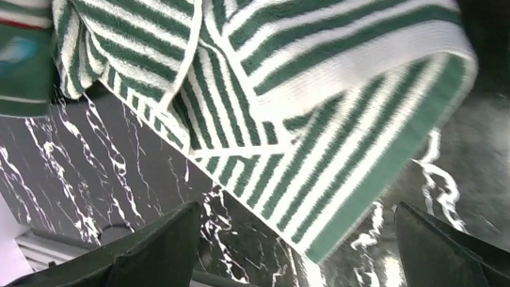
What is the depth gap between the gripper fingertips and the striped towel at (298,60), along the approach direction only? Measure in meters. 0.076 m
